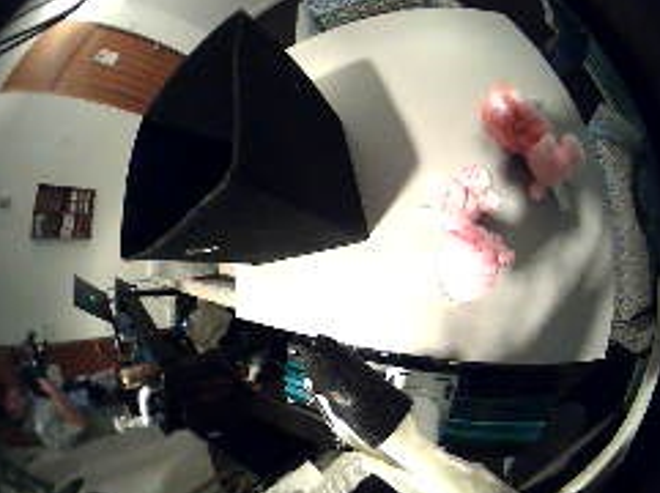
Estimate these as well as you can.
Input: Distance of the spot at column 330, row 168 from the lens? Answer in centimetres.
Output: 25.0 cm
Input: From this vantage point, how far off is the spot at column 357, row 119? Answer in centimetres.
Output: 38.3 cm
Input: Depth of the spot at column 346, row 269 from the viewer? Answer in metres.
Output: 0.363 m
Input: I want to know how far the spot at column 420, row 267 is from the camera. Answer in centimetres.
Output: 31.3 cm
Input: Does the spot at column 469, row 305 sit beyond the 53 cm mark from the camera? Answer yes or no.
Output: no
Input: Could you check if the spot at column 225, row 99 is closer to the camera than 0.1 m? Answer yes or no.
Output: no
